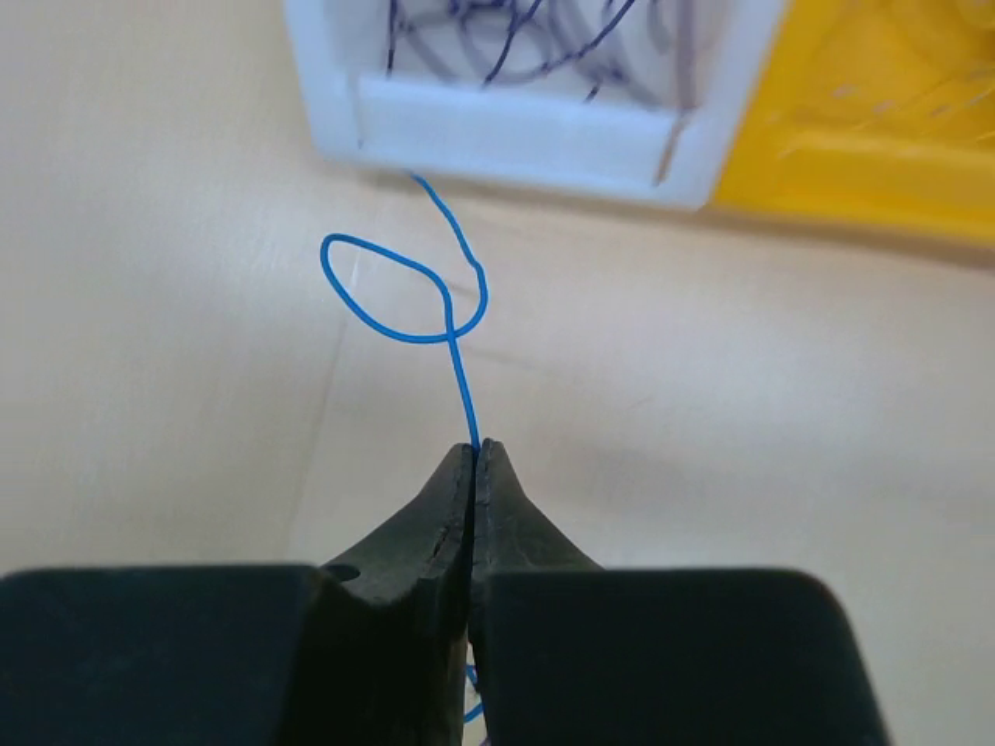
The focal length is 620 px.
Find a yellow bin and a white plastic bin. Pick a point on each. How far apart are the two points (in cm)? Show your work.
Yellow bin: at (827, 146), depth ≈ 16.2 cm
White plastic bin: at (638, 139), depth ≈ 16.5 cm
Offset in the image plane ≈ 5.0 cm
Depth offset = 16.5 - 16.2 = 0.3 cm
Straight-line distance = √(offset in the image plane² + depth offset²) = √(5.0² + 0.3²) = 5.0 cm
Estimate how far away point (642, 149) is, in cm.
16.8
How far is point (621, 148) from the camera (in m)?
0.167
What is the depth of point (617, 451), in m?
0.215
